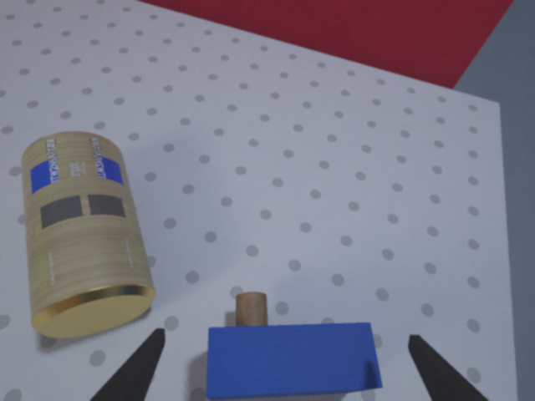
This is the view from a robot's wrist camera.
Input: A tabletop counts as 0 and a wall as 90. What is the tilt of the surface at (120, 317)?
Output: About 90°
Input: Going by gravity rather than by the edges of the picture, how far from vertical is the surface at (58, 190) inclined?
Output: About 85°
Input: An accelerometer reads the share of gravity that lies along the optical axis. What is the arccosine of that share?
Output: About 32°
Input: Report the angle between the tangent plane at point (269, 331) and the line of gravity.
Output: About 90°
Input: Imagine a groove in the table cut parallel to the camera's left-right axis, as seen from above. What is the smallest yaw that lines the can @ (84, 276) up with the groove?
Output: About 68°
